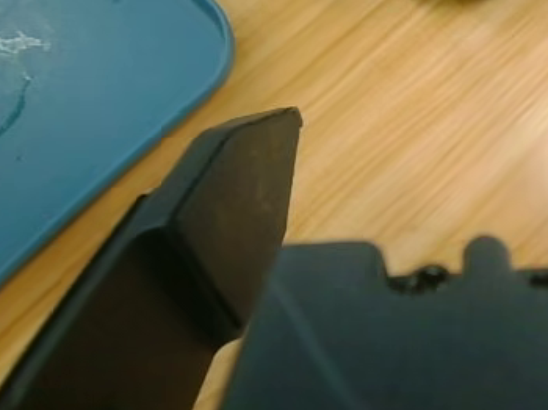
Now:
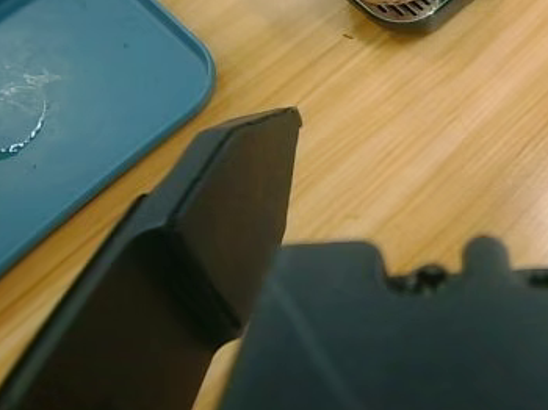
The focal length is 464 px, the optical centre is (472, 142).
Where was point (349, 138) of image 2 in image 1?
[403, 128]
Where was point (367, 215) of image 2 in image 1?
[427, 226]
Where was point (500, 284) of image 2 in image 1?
on the gripper
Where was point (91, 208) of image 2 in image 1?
[92, 212]
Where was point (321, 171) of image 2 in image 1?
[370, 170]
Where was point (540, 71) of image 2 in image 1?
out of view
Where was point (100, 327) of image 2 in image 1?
on the gripper
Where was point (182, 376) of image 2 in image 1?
on the gripper
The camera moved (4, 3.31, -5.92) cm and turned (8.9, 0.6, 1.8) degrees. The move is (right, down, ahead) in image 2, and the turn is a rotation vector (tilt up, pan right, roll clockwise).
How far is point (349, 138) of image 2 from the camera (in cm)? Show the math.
Match in image 1: (403, 128)
Lens distortion: small
Corrected for the turn = (403, 128) rotated by (-8.9, -0.6, -1.8) degrees = (398, 203)
Parallax in y = 203 - 138 = 65 px
Pixels from centre = 203 - 142 = 61 px
Depth = (focal length * move down - pixels from centre * move ahead) / parallax = (464 * 3.31 - 61 * (-5.92)) / 65 = (1535.84 - (-361.12)) / 65 = 1896.96 / 65 = 29.2 cm
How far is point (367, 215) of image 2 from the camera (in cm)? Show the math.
Match in image 1: (427, 226)
Lens distortion: small
Corrected for the turn = (427, 226) rotated by (-8.9, -0.6, -1.8) degrees = (424, 305)
Parallax in y = 305 - 215 = 90 px
Pixels from centre = 305 - 142 = 163 px
Depth = (focal length * move down - pixels from centre * move ahead) / parallax = (464 * 3.31 - 163 * (-5.92)) / 90 = (1535.84 - (-964.96)) / 90 = 2500.8 / 90 = 27.8 cm
